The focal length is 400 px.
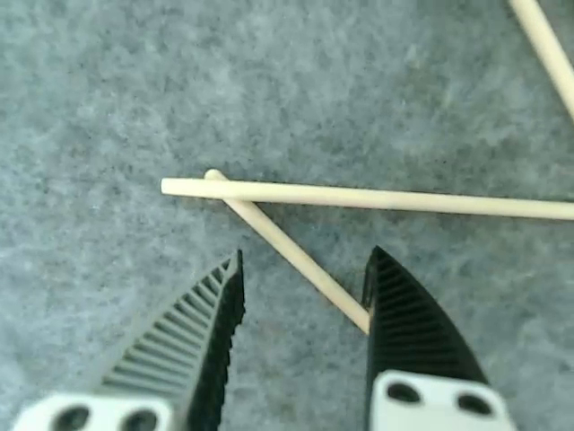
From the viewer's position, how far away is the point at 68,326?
14.2 centimetres

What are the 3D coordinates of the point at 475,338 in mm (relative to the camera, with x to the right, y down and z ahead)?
(68, 43, 146)

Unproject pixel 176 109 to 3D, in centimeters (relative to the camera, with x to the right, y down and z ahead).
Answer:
(-3.4, -3.3, 12.5)

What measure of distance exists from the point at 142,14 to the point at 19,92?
0.146 feet

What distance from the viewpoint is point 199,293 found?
109mm

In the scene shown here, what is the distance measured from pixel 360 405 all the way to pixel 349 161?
9.2 cm

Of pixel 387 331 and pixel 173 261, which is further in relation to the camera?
pixel 173 261

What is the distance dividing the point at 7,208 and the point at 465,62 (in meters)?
0.151

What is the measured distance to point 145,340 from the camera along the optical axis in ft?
0.304

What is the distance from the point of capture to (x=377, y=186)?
0.132m

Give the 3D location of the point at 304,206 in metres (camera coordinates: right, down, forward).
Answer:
(0.006, -0.004, 0.133)

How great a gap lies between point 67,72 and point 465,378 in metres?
0.133

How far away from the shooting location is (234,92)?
0.124 m

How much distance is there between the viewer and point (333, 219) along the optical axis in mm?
134

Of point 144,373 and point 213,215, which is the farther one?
point 213,215

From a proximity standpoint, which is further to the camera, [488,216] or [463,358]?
[488,216]

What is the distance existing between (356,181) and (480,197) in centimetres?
4.0

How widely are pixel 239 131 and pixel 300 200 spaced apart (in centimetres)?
2.9

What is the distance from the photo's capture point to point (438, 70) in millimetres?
123

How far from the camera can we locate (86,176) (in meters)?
0.129

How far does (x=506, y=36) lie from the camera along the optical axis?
0.121m
